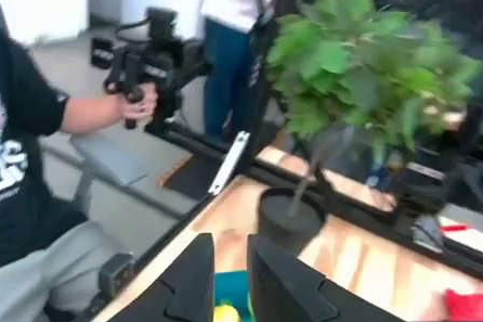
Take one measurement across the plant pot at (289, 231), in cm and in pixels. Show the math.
Physical size ≈ 11.5 cm
Edges: (258, 200), (316, 234)
Apparent size = √((316 - 258)² + (234 - 200)²) = 67 px
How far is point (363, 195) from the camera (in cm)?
84.4
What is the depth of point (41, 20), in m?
3.495
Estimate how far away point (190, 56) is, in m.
0.797
